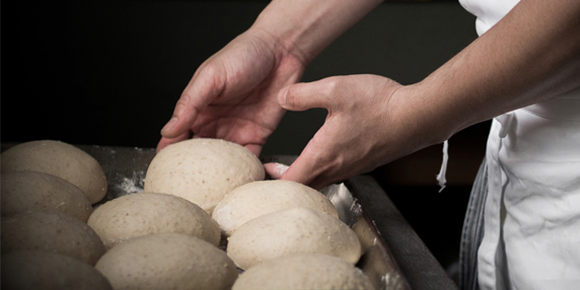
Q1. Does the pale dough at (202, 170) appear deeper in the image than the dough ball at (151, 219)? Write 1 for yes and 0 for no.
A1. 1

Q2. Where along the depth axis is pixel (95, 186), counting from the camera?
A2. It's 88.5 cm away.

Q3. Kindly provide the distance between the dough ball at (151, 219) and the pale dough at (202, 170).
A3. Approximately 14.9 cm.

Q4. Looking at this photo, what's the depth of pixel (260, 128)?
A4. Looks like 104.2 cm.

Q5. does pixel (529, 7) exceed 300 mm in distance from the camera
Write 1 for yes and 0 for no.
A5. 1

